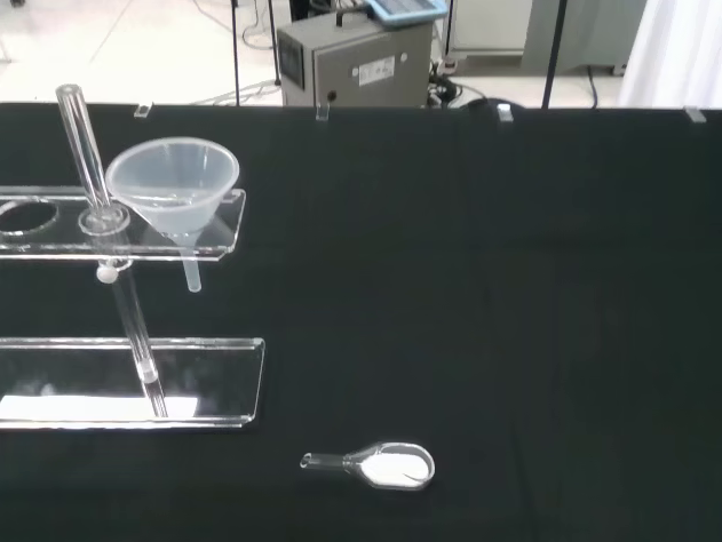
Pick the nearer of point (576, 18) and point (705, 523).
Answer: point (705, 523)
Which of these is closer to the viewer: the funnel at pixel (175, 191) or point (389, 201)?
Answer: I'd say the funnel at pixel (175, 191).
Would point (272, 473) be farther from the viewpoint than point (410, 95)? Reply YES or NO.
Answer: NO.
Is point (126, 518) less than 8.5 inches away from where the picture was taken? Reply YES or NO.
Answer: NO.
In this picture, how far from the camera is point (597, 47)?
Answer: It's roughly 87.2 inches from the lens.
